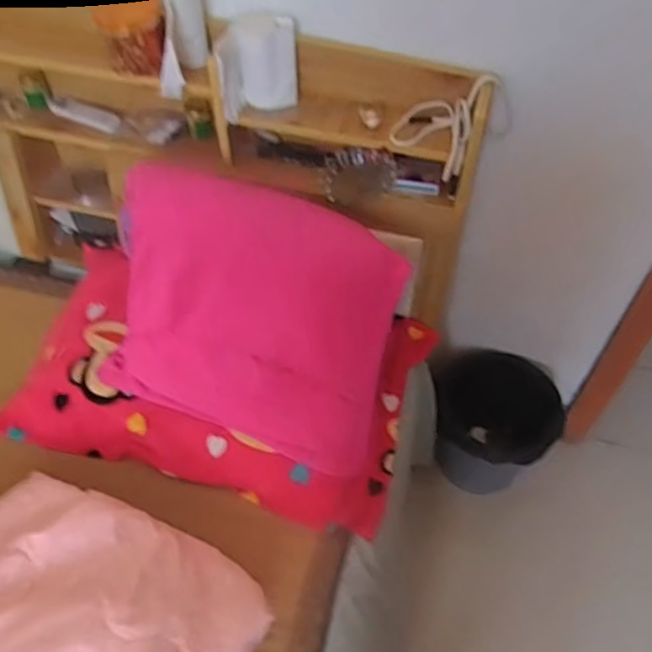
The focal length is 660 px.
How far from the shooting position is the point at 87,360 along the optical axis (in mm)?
1213

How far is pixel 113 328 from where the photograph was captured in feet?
4.04

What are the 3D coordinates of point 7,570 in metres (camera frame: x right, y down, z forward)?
(-0.470, 0.362, 0.971)

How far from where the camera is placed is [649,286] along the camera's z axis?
1.26 m

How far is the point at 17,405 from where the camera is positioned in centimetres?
121.7

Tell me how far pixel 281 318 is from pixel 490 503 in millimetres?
837

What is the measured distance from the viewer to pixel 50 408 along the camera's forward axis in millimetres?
1201

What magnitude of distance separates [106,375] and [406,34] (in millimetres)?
959

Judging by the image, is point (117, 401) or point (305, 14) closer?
point (117, 401)

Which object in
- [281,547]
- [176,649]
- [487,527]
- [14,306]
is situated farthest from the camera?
[487,527]

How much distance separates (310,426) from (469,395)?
641mm

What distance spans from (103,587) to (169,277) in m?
0.47

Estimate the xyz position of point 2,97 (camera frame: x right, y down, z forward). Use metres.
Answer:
(-0.625, -0.442, 1.278)

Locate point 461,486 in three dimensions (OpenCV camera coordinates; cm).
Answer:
(32.8, 38.9, 160.3)

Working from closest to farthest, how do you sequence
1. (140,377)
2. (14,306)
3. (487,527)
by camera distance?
(140,377) < (14,306) < (487,527)

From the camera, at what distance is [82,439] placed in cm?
117.5

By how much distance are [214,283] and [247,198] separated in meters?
0.14

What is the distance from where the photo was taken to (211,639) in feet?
2.97

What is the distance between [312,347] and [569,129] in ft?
2.41

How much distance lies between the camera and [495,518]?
62.27 inches

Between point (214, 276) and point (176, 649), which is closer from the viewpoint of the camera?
point (176, 649)

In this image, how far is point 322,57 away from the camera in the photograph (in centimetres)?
105.9

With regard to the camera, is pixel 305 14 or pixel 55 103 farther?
pixel 305 14
